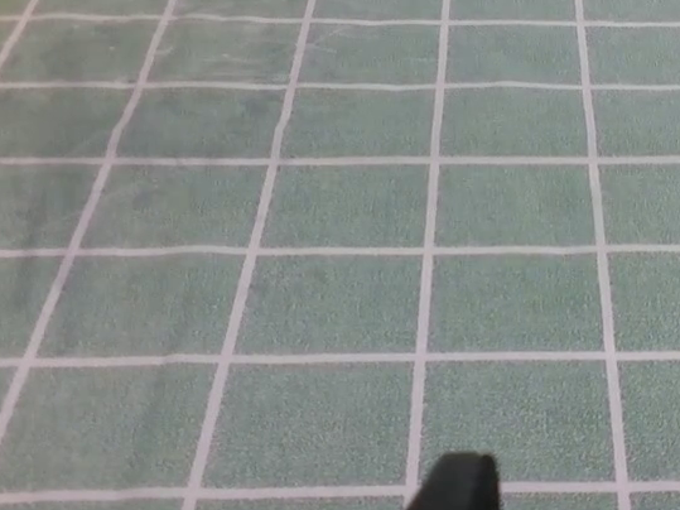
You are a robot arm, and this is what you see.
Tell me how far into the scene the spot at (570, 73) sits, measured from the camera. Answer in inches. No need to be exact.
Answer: Looks like 15 in.
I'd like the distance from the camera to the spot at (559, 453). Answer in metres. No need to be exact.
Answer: I'd estimate 0.26 m.
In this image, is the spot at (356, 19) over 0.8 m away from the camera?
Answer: no
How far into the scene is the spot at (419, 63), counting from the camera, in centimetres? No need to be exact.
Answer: It's 39 cm away.
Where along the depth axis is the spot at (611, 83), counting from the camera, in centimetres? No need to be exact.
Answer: 37 cm.
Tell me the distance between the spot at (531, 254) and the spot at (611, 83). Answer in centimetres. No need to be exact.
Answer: Best guess: 9 cm.
